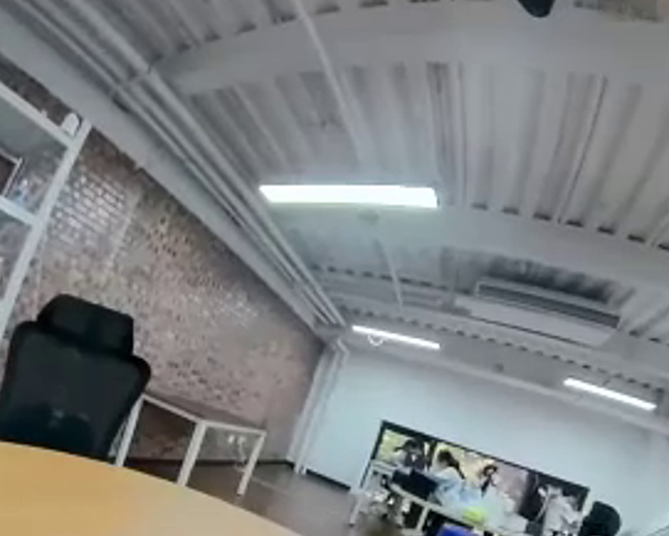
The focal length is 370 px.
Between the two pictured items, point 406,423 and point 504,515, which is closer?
point 504,515

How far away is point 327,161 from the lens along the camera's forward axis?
3009 mm

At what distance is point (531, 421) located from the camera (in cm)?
473.6

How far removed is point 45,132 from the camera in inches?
51.21

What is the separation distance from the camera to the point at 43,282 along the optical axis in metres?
1.812

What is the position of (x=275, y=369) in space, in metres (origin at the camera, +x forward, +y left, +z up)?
(4.757, 0.743, -1.299)

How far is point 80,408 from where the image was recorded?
2.966 ft

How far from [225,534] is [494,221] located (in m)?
2.884

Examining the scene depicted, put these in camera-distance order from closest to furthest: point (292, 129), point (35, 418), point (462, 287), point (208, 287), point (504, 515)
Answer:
point (35, 418), point (504, 515), point (292, 129), point (208, 287), point (462, 287)

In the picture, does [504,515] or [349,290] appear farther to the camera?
[349,290]

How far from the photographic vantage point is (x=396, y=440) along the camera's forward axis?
4.913 meters

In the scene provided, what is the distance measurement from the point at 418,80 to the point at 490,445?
4.499 metres

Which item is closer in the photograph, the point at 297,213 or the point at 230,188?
the point at 230,188

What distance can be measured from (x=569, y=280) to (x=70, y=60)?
4.078 m

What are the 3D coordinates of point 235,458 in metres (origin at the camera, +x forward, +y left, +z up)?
(4.067, 1.141, -2.299)

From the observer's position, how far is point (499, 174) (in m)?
2.578

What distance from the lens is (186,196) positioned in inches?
114.93

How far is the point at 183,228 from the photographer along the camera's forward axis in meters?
2.980

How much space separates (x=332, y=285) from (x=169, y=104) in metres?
3.124

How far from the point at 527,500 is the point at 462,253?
12.020 ft

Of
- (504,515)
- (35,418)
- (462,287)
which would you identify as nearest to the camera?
(35,418)

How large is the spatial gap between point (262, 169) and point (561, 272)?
269.2 cm

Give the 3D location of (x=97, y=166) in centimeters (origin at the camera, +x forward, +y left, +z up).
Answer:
(216.5, 144.8, 73.9)
